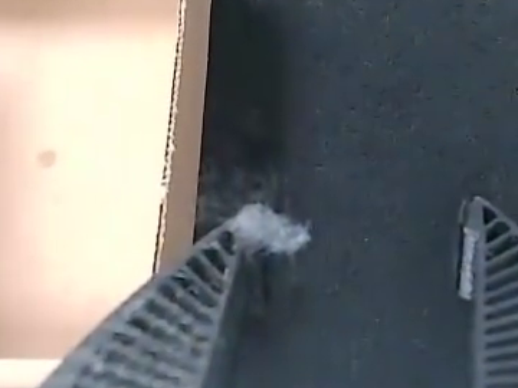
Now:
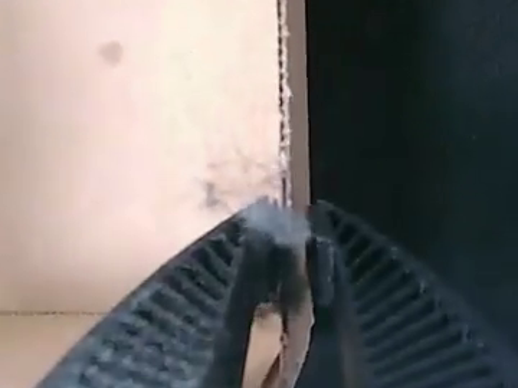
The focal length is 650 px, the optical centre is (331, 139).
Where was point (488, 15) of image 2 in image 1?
[329, 135]
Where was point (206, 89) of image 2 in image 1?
[108, 191]
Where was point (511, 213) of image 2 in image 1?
[351, 281]
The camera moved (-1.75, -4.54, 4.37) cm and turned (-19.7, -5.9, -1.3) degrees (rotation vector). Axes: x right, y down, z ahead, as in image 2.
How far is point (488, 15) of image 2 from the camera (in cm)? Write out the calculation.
Same point in image 1: (329, 135)
Lens distortion: small
With the camera's turn undone = (329, 135) rotated by (19.7, 5.9, 1.3) degrees = (402, -98)
Parallax in y = -98 - 15 = -113 px
Pixels from centre = -98 - 139 = -237 px
Depth = (focal length · move down - pixels from centre · move ahead) / parallax = (650 · (-4.54) - (-237) · 4.37) / (-113) = (-2951 - (-1035.69)) / (-113) = -1915.31 / (-113) = 16.9 cm
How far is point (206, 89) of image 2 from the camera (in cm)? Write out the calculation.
Same point in image 1: (108, 191)
Lens distortion: small
With the camera's turn undone = (108, 191) rotated by (19.7, 5.9, 1.3) degrees = (176, -39)
Parallax in y = -39 - 89 = -128 px
Pixels from centre = -39 - 139 = -178 px
Depth = (focal length · move down - pixels from centre · move ahead) / parallax = (650 · (-4.54) - (-178) · 4.37) / (-128) = (-2951 - (-777.86)) / (-128) = -2173.14 / (-128) = 17.0 cm
